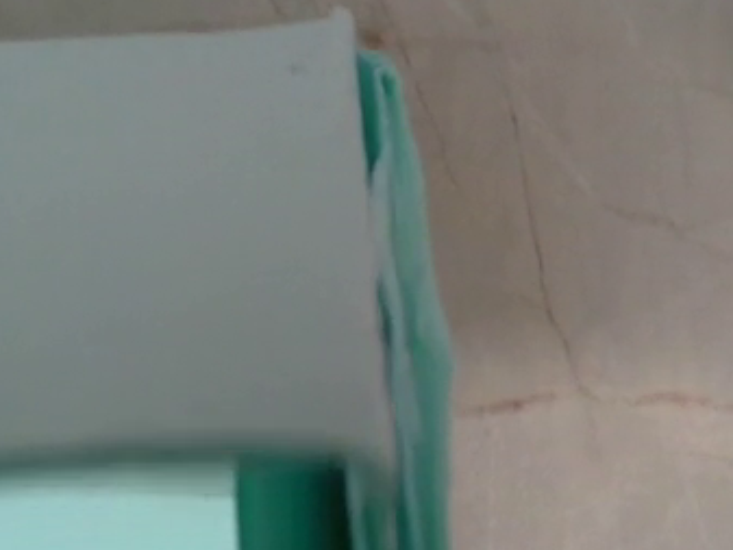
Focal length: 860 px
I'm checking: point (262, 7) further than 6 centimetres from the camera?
yes
